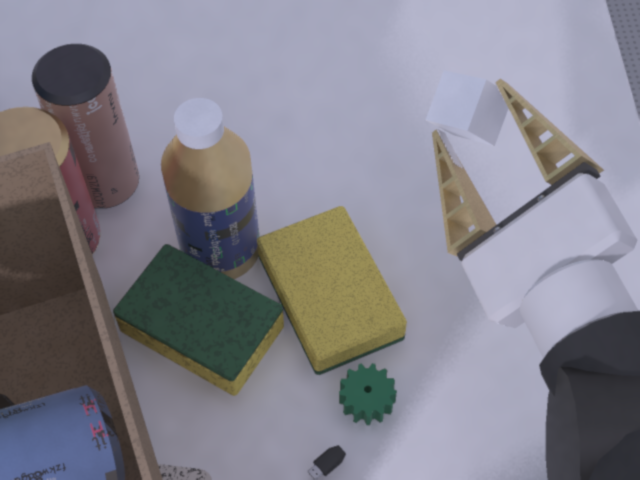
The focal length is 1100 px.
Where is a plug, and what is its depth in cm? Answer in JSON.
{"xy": [327, 462], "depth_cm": 72.4}
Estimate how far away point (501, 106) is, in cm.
72.3
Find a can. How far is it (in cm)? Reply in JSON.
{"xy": [89, 119], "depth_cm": 74.0}
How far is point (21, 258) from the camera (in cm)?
73.6
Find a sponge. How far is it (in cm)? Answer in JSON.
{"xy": [331, 290], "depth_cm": 76.7}
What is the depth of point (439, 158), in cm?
72.5
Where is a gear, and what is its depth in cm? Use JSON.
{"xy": [367, 394], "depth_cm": 73.7}
